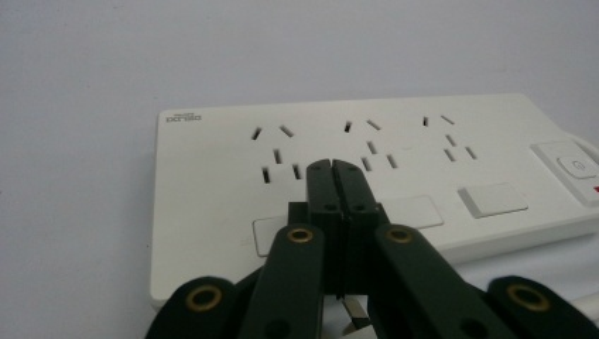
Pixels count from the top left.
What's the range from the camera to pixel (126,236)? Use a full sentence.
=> Pixel (126,236) sits 126mm from the camera.
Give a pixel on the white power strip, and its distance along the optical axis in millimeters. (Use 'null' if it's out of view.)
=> (424,149), 146mm
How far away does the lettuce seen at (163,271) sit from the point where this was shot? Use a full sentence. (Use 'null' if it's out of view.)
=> null
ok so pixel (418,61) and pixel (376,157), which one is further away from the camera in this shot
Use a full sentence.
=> Ranking pixel (418,61) and pixel (376,157) by depth, the farther comes out as pixel (418,61).
